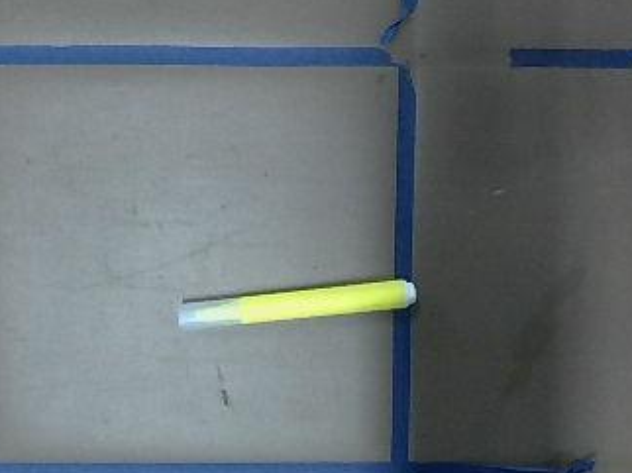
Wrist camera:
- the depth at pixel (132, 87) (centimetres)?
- 49.7 centimetres.
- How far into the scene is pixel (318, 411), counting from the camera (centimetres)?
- Roughly 52.9 centimetres from the viewpoint.
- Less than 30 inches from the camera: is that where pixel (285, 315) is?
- yes
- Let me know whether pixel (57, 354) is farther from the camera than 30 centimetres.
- yes
